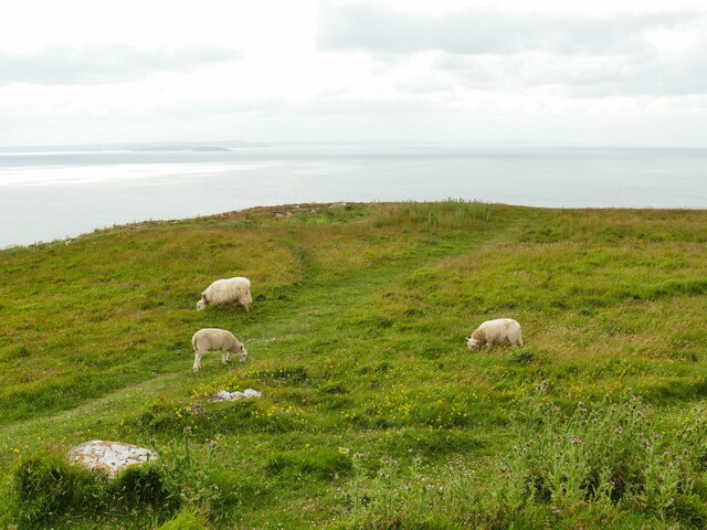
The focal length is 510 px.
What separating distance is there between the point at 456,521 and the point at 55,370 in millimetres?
16183

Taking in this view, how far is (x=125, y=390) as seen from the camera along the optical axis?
16312 mm

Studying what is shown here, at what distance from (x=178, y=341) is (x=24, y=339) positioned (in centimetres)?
676

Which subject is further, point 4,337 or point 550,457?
point 4,337

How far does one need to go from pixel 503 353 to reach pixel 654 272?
15242mm

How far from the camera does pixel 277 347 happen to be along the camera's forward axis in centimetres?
1922

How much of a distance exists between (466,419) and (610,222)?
35477 millimetres

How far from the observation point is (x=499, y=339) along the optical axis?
56.2ft

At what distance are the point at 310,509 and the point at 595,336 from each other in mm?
13463

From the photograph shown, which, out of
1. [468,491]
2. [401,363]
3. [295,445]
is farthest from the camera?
[401,363]

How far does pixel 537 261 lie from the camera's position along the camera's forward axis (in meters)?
29.6

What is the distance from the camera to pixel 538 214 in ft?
165

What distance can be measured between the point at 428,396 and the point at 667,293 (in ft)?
53.7

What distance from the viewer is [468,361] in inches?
627

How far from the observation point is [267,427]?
11.3 m

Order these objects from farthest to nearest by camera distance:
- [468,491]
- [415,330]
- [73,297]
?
[73,297] → [415,330] → [468,491]

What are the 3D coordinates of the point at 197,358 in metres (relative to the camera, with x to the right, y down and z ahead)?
(-5.28, 3.15, 17.39)

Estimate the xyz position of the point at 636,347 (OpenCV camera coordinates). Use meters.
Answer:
(8.93, 2.59, 16.22)

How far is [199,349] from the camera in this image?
57.0ft

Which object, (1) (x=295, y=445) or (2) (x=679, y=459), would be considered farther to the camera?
(1) (x=295, y=445)

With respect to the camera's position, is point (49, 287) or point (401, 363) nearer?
point (401, 363)

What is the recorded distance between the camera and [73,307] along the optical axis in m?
26.2

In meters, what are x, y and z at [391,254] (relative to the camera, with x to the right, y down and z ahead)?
(2.59, -0.71, 34.91)
